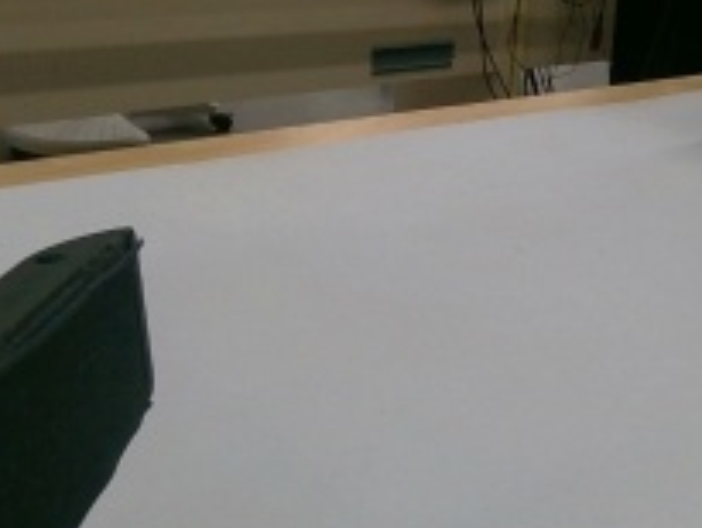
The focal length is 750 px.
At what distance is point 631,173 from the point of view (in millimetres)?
461

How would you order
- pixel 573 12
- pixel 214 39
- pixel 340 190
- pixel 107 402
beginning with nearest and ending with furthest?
pixel 107 402, pixel 340 190, pixel 214 39, pixel 573 12

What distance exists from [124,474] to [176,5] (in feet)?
4.39

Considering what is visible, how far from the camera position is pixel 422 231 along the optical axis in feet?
1.29

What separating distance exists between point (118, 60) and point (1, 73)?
0.657ft

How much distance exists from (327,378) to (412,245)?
114mm

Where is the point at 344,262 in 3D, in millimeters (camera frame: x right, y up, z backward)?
(-3, 1, -364)

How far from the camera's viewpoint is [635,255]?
368 mm

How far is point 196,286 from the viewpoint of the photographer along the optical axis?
346 mm

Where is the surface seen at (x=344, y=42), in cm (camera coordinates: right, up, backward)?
(-1.4, 48.3, -160.4)

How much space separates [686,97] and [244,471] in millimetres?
528

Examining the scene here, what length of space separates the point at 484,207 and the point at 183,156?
0.23 meters

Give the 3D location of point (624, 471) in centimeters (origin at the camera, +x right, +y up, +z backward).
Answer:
(9.0, -6.8, -24.2)

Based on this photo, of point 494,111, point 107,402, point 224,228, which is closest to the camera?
point 107,402

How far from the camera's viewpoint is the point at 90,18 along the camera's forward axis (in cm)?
138.6

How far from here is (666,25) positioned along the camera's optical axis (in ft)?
4.83

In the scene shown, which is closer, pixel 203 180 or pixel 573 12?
pixel 203 180

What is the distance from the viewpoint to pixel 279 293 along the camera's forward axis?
1.113 ft

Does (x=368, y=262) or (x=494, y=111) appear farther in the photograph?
(x=494, y=111)

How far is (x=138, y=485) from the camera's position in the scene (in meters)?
0.24

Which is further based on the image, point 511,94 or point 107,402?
point 511,94

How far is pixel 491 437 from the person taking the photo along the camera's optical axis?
0.26 m

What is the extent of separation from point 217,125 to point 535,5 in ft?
3.34
